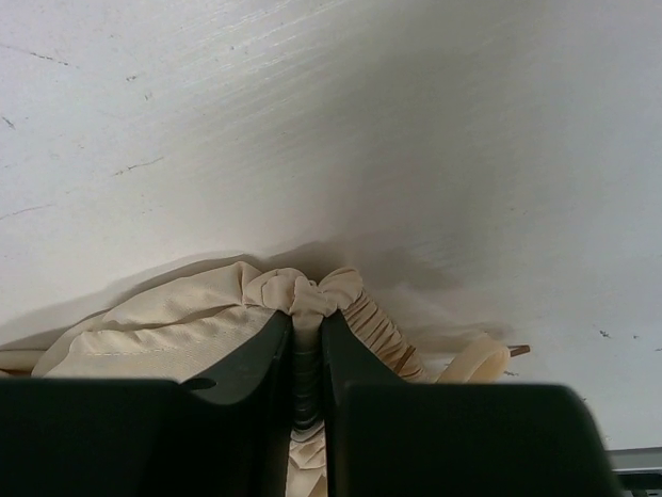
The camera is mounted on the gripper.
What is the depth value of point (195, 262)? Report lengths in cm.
About 14.8cm from the camera.
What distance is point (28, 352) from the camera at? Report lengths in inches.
I'd say 7.7in.
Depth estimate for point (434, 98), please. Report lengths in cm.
9.9cm, roughly.
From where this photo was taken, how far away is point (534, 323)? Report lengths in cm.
It's 16.7cm away.
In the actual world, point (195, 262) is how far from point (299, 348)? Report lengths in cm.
The distance is about 5.4cm.
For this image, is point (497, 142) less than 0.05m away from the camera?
no
